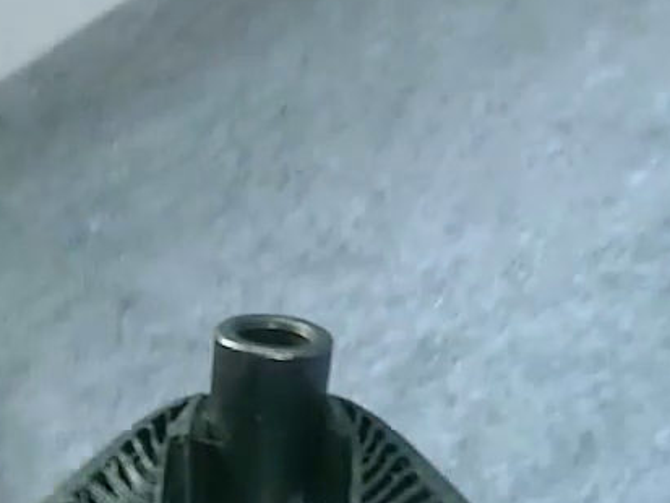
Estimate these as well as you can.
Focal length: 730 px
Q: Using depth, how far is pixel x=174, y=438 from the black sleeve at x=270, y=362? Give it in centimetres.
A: Approx. 1.9 cm
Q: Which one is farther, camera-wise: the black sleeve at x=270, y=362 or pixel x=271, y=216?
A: Pixel x=271, y=216
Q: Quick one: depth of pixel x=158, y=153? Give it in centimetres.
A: Approx. 32.0 cm
